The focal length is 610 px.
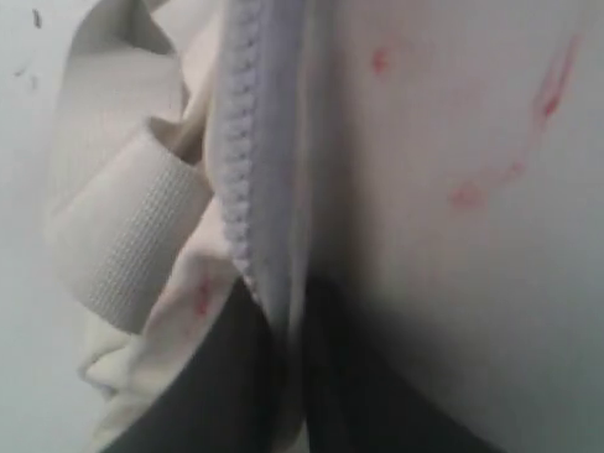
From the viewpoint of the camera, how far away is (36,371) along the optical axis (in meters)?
0.239

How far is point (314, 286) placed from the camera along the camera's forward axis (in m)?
0.116

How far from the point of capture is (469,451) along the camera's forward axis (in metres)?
0.066

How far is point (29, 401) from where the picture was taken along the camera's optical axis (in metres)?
0.239

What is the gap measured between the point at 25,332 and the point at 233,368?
18.4 centimetres

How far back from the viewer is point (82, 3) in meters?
0.242

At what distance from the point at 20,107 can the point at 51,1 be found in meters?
0.046

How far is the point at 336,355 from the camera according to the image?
90 mm

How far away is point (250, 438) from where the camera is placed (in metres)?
0.070

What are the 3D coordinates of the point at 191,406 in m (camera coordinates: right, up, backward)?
(-0.014, -0.022, -0.078)

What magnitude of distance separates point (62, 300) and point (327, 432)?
0.632 ft

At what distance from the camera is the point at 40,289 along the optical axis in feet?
0.787

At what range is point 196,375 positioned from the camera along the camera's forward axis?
8.5 centimetres

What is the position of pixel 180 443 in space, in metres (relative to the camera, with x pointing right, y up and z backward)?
(-0.014, -0.024, -0.070)

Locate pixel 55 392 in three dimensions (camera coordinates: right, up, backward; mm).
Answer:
(-95, -64, -237)
